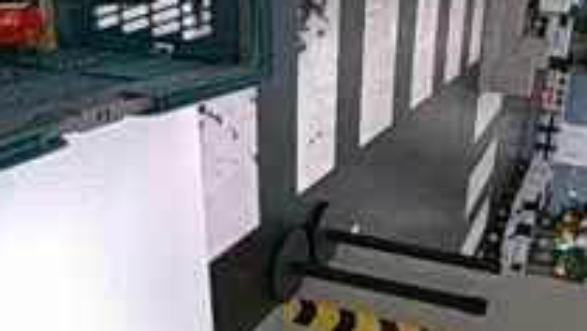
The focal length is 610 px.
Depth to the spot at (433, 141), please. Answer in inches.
It's roughly 192.5 in from the lens.

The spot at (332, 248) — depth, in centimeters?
I'd say 313.1 cm.

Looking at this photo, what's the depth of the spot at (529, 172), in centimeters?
1188.0 cm.

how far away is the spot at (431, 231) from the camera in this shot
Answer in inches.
Somewhere near 213.1 in.

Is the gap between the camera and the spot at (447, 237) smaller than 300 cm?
no

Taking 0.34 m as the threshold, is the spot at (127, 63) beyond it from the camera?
yes

